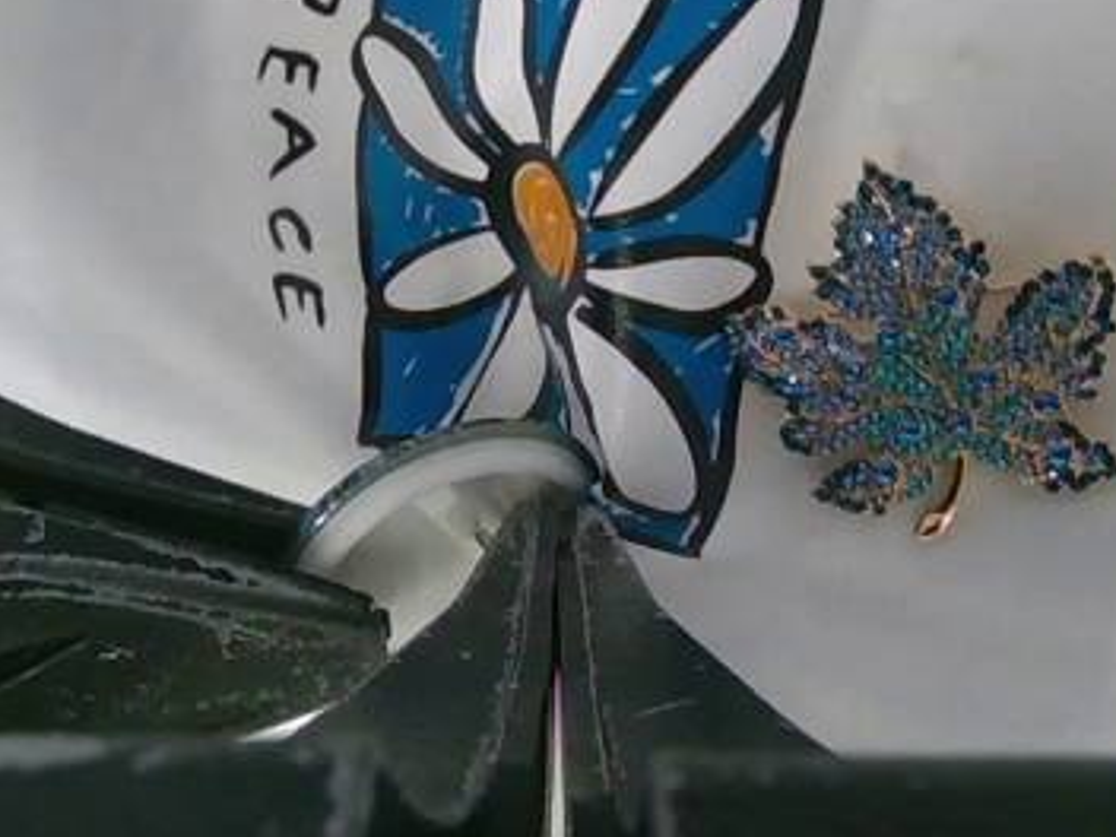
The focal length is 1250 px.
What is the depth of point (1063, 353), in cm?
12.5
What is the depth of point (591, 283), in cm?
14.6
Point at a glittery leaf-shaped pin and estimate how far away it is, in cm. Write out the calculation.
Pixel: (892, 385)
Opposite edges: (878, 512), (984, 251)
Size in pixels = sqrt((984 - 878)^2 + (512 - 251)^2) = 282 px
Physical size ≈ 3.1 cm
Depth = focal length * physical size / size in pixels = 1250 * 3.1 / 282 = 13.7 cm
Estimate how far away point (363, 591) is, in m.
0.143
